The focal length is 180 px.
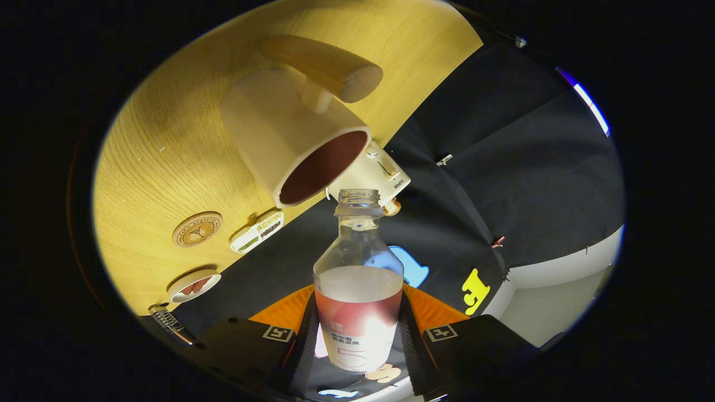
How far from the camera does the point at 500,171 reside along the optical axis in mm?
867

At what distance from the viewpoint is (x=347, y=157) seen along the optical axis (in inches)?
5.43

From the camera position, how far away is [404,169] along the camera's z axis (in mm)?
1014

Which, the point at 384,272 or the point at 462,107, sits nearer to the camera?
the point at 384,272

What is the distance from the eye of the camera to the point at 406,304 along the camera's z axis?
0.343ft

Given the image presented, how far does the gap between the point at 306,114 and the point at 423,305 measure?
0.468ft

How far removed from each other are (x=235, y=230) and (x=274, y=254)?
15.42 inches

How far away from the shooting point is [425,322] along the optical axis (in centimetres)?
7.8

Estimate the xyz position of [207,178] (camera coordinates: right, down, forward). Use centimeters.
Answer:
(-16.5, -3.6, 14.0)

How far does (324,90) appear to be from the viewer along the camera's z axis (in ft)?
0.205

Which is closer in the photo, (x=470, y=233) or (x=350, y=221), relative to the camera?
(x=350, y=221)

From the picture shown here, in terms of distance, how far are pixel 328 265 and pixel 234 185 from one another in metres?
0.192

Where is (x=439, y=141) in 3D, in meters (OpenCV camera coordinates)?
(0.481, -0.479, 1.008)

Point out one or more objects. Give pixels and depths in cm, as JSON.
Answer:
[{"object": "cream cup", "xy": [290, 139], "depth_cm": 7.2}]

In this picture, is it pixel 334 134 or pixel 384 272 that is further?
pixel 384 272

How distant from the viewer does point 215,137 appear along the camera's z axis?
113 millimetres

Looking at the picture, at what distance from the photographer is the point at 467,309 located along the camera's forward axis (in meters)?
0.851

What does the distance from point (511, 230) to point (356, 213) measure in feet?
4.718
